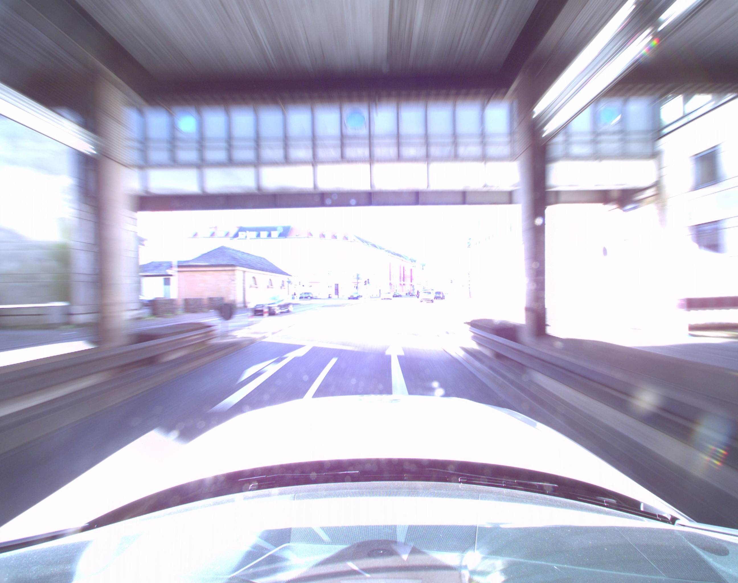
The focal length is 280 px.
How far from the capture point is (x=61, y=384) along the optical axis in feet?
12.5

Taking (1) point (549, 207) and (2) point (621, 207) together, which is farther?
(2) point (621, 207)

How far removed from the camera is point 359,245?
75682mm

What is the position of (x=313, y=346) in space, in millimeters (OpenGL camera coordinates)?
(-1702, -1559, -7671)

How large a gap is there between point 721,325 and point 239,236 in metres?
76.3

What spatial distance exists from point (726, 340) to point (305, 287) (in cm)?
6665

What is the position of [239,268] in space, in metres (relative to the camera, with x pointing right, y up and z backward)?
(-11.50, 1.79, -23.54)

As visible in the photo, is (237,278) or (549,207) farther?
(237,278)

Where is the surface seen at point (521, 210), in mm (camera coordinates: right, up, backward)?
(2697, 1430, -5053)

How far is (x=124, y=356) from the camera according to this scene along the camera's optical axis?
4.76 m

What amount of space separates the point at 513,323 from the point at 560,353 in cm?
221

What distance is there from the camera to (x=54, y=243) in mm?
11231

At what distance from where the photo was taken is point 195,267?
23128 mm

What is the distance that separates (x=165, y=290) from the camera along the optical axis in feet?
111

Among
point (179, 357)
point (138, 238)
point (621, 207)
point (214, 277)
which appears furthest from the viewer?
point (214, 277)

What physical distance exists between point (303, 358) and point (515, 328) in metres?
4.52

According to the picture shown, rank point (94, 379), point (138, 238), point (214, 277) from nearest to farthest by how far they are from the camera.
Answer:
point (94, 379) < point (138, 238) < point (214, 277)

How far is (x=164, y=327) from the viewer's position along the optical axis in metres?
6.25

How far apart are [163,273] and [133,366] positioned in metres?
35.8

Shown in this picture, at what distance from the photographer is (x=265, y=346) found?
7927mm

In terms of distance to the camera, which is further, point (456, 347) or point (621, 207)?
point (621, 207)

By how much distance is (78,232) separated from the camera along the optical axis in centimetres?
1138

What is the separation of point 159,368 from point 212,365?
1.05 m
